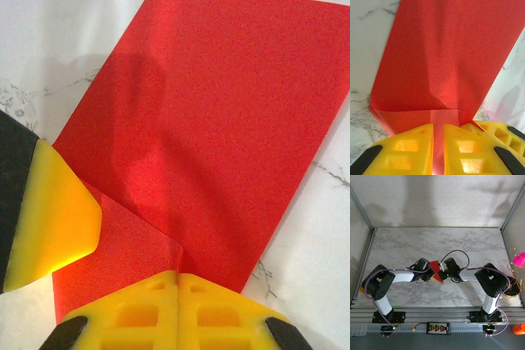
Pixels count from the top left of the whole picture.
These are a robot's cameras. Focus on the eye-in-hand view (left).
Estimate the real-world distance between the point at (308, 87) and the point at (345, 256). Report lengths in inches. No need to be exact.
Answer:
Just about 2 in.
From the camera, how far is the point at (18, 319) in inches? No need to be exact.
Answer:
Roughly 4 in.
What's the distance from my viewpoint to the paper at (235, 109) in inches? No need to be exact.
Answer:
Looks like 4 in.
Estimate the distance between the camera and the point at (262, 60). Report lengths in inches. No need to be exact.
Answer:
Close to 4 in.
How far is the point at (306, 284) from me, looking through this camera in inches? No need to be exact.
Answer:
About 3 in.
